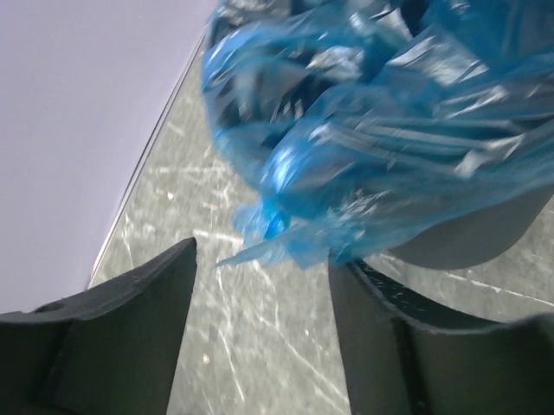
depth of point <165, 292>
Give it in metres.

0.108 metres

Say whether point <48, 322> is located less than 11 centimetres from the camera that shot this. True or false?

true

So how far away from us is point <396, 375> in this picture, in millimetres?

66 millimetres

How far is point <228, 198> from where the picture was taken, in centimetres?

47.4 centimetres

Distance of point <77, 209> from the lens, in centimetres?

55.6 centimetres

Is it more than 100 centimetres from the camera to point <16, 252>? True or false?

false

